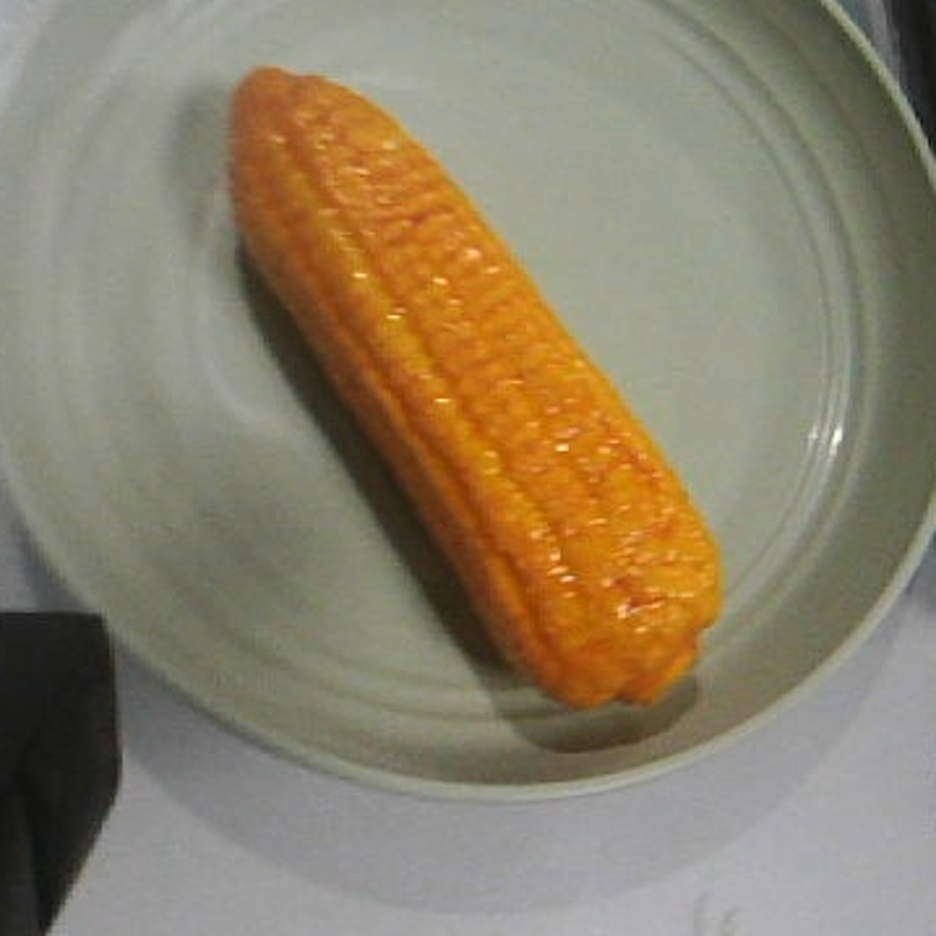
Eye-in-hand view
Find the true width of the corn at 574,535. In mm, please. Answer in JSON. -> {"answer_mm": 39}
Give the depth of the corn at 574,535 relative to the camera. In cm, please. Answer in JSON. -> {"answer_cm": 21.5}
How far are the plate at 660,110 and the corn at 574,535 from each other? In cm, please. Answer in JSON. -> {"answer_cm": 11.6}
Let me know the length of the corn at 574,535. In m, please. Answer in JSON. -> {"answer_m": 0.131}
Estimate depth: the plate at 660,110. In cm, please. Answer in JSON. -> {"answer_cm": 28.6}
